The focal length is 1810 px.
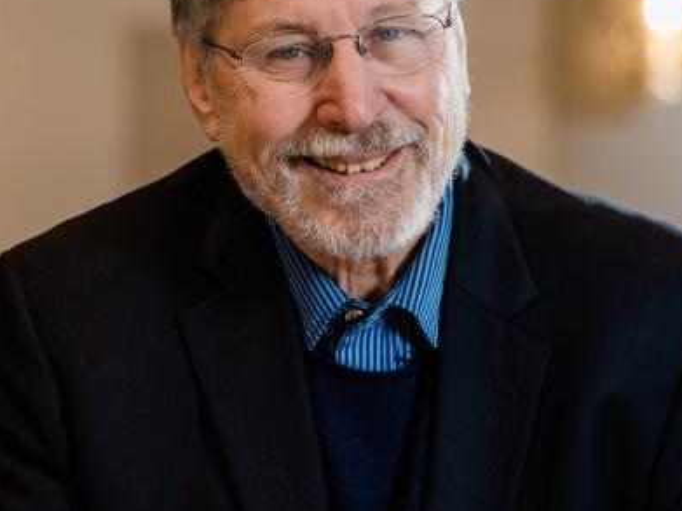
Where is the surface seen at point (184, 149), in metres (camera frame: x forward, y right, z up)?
(4.98, -0.43, 0.29)

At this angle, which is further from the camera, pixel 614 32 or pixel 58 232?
pixel 614 32

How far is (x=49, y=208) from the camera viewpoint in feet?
16.4

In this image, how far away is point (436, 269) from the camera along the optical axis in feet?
5.54

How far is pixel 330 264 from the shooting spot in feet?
5.63

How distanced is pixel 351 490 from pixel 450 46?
16.0 inches

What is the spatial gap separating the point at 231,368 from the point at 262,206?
0.15 meters

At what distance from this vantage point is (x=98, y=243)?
5.55ft

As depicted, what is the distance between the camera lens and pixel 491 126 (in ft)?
16.4

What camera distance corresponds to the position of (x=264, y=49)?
61.8 inches

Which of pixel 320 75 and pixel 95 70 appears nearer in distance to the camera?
pixel 320 75

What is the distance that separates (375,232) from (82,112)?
3.49 metres

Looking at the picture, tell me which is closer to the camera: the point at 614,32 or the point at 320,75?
the point at 320,75

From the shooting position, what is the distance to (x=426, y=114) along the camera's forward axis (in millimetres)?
1606

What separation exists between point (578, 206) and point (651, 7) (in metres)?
2.85

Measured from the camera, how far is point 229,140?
65.1 inches

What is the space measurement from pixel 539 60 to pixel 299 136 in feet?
11.5

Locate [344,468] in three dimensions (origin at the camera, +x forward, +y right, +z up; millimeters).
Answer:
(1618, 3, -190)

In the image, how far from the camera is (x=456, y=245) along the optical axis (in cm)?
169

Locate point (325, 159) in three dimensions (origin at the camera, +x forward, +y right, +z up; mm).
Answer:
(1613, -14, 85)

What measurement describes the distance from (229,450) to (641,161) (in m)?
3.60
